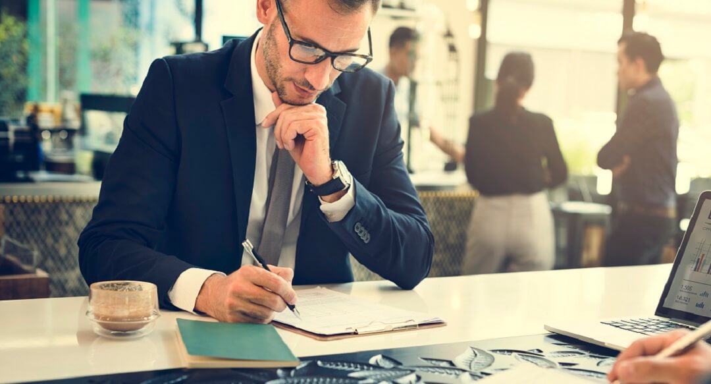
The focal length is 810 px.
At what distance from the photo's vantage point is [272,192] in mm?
1842

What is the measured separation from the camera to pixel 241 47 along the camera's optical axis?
6.18 ft

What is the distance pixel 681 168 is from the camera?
558 cm

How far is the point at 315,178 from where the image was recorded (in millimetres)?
1693

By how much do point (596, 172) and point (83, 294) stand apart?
11.6 ft

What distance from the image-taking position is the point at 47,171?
4.14 metres

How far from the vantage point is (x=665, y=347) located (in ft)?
3.47

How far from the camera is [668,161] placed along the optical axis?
417 centimetres

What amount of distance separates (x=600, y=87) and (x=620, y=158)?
4.98 feet

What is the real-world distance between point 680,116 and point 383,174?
4140mm

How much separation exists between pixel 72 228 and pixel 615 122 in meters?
3.55

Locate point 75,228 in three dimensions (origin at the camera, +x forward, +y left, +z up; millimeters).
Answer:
(3877, 1341, -177)

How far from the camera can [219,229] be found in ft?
5.90

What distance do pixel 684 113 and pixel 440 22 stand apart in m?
1.82

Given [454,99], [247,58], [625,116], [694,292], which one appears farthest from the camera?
[454,99]

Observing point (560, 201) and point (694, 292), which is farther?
point (560, 201)

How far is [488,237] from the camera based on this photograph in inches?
160

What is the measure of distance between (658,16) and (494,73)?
48.6 inches

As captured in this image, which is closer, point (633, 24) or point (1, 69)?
point (1, 69)

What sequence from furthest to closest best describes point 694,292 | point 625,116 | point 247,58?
1. point 625,116
2. point 247,58
3. point 694,292

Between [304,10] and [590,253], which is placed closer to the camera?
[304,10]

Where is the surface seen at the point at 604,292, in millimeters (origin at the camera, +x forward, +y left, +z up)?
(1870, -575, -233)

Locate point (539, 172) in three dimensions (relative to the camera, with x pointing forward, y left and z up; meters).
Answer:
(4.02, -0.91, 0.10)
